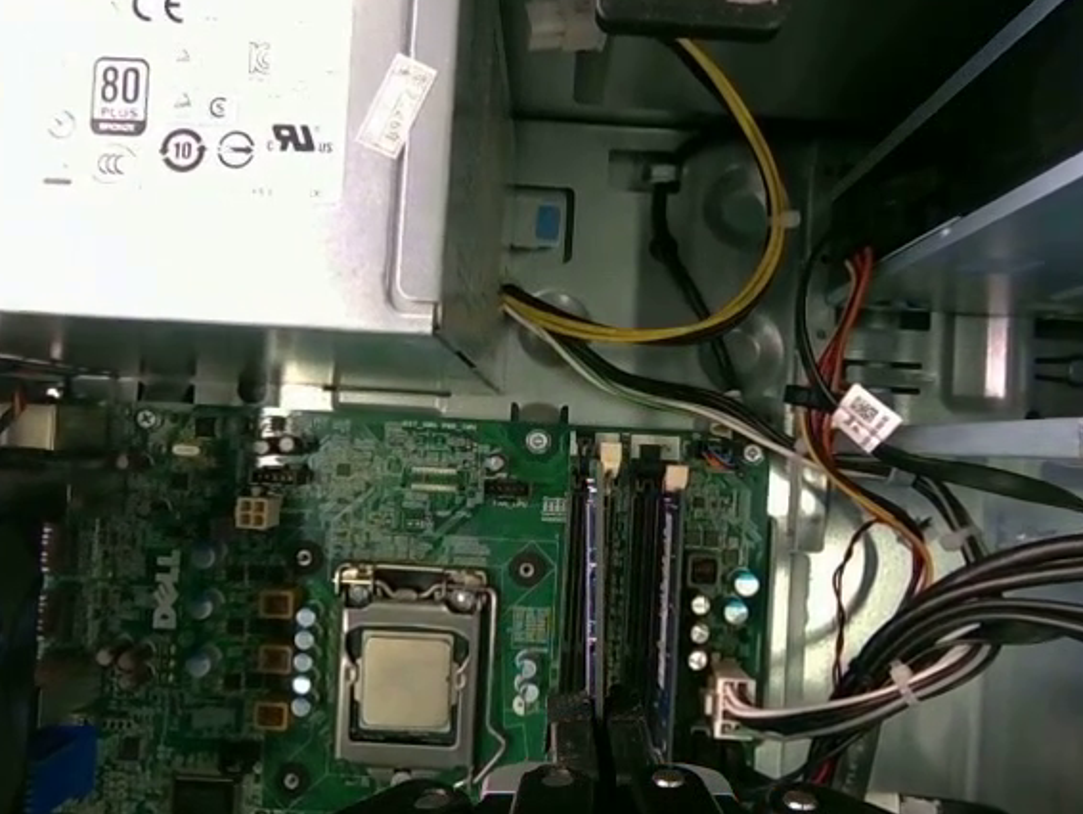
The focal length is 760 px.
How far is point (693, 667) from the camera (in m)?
0.242
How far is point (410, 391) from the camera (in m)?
0.260
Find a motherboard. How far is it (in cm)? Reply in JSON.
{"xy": [307, 611], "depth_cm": 24.6}
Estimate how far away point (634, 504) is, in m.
0.248
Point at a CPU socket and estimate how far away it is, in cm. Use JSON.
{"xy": [412, 619], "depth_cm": 24.8}
